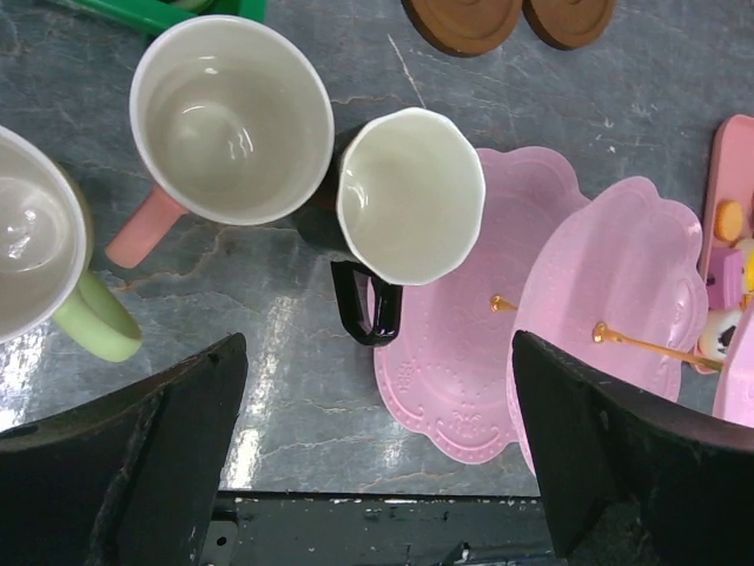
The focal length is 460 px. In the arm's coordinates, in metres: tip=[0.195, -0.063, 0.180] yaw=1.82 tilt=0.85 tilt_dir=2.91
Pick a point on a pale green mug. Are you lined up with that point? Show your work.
Pale green mug: pixel (45, 218)
Where the gripper would land if lowered straight down: (255, 284)
Offset right in the image ≈ -0.110 m
Offset up in the image ≈ 0.042 m
Image right, in the arm's axes = (cos(yaw), sin(yaw)) = (cos(1.82), sin(1.82)) = (-0.247, 0.969)
Image up, in the arm's axes = (-sin(yaw), cos(yaw)) = (-0.969, -0.247)
Move = offset right × image right + offset up × image up = -0.110 × (-0.247, 0.969) + 0.042 × (-0.969, -0.247) = (-0.014, -0.117) m
Target = tip + move = (0.195, -0.063) + (-0.014, -0.117) = (0.181, -0.180) m
Length of the move = √((-0.014)² + (-0.117)²) = 0.118 m
Lined up (within 0.02 m)? 0.118 ≥ 0.02, so no
